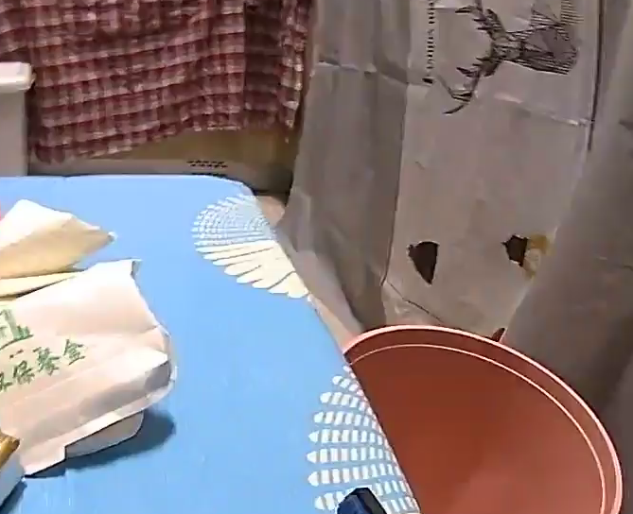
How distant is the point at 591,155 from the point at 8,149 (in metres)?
1.01

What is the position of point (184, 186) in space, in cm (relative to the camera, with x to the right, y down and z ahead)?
(-13.7, -7.6, 60.8)

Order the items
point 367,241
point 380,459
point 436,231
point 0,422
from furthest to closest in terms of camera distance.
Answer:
point 367,241
point 436,231
point 380,459
point 0,422

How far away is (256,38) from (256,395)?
1146 millimetres

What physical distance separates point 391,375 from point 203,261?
188 mm

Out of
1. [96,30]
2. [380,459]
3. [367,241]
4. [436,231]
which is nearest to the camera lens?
[380,459]

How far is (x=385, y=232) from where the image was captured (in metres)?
0.91

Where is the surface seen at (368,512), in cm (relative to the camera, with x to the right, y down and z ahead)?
(1.2, 4.6, 10.1)

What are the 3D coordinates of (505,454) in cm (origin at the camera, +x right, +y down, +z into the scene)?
(18.6, 17.3, 50.5)

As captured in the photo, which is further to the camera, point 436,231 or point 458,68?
point 436,231

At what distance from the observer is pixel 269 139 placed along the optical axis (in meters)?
1.45

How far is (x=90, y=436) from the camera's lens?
0.25 m

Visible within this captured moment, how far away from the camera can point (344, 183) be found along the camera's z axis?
107.6cm

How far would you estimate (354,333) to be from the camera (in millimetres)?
1006

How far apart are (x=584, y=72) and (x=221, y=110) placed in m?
0.93

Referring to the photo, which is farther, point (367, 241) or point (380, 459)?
point (367, 241)

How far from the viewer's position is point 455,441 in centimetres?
53.1

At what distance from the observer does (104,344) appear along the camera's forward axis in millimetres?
261

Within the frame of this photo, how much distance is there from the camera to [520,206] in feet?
2.10

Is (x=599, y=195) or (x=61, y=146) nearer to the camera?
(x=599, y=195)

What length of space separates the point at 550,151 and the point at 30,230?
0.52 meters

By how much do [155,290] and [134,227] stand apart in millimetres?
111

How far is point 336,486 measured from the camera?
275 mm
